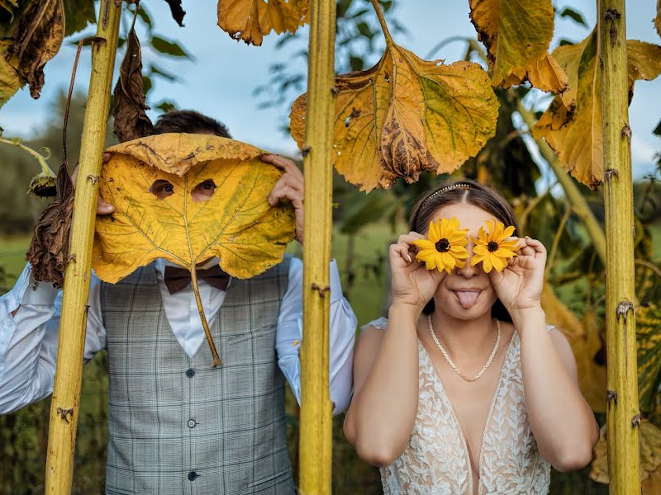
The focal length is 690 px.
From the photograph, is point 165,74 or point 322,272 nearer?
point 322,272

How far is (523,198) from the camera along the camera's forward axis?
272 centimetres

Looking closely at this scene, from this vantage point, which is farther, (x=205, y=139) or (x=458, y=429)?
(x=458, y=429)

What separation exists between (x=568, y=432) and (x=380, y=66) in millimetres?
832

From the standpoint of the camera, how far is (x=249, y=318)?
71.5 inches

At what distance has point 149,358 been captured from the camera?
5.77 feet

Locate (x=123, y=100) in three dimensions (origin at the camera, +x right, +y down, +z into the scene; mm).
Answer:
(-413, -294, 1384)

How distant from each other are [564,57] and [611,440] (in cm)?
72

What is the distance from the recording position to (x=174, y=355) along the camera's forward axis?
1761 mm

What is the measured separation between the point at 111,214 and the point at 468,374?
927mm

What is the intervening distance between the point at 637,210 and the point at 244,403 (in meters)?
1.66

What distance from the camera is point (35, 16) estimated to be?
1194 millimetres

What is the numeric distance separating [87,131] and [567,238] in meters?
2.19

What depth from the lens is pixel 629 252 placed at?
1.09 m

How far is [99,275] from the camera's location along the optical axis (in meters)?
1.23

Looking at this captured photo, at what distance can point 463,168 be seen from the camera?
103 inches

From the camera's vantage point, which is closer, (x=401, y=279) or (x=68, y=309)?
(x=68, y=309)

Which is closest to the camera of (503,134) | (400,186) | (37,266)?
(37,266)

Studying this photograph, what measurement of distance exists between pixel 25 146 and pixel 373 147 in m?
0.59

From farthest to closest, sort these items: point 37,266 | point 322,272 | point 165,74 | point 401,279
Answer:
point 165,74
point 401,279
point 37,266
point 322,272

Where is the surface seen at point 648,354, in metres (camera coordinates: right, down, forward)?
(0.88, 0.30, 1.92)

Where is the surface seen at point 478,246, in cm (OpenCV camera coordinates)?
(30, 0, 142)

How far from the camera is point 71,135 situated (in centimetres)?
991
